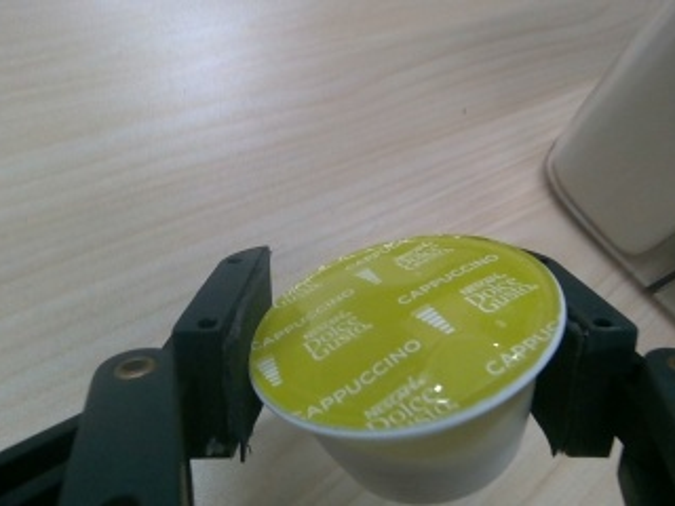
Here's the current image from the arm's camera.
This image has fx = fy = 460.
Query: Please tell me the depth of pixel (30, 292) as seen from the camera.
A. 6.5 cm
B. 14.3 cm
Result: B
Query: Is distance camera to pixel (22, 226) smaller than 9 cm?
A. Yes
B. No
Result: B
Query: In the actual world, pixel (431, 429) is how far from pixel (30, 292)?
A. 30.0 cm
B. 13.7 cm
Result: B
